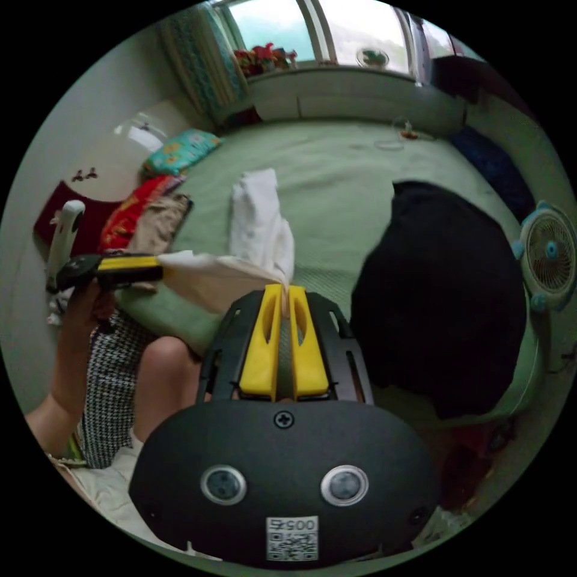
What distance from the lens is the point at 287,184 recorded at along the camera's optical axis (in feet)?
1.544

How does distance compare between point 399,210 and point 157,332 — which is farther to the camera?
point 157,332

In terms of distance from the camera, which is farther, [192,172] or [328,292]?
[192,172]

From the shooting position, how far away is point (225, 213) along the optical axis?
0.471m

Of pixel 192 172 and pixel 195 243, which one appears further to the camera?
pixel 192 172

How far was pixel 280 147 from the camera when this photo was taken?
63.7 cm

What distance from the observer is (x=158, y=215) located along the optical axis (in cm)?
47.0

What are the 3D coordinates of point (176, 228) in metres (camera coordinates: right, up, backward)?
(-0.397, 0.222, -0.484)

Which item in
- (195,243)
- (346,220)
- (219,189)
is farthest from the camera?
(219,189)

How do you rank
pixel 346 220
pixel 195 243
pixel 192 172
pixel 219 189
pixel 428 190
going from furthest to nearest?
pixel 192 172 > pixel 219 189 > pixel 195 243 > pixel 346 220 > pixel 428 190

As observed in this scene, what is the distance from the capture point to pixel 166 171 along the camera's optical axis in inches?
26.68

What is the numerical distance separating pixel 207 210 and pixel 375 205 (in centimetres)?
53.2

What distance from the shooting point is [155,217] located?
1.534 ft

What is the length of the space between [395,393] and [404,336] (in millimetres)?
129

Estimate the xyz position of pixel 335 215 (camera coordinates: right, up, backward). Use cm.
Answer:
(11.0, 18.8, -37.9)

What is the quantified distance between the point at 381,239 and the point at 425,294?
4.44 inches

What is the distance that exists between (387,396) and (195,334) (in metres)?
0.409

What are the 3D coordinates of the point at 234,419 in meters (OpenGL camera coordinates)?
(-0.018, -0.041, -0.044)

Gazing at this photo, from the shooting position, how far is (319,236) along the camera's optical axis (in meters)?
0.364

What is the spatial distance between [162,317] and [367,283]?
1.671 ft

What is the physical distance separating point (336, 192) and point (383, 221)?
0.163 metres

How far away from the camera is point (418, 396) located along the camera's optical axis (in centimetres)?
20.3

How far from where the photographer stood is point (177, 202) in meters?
0.479
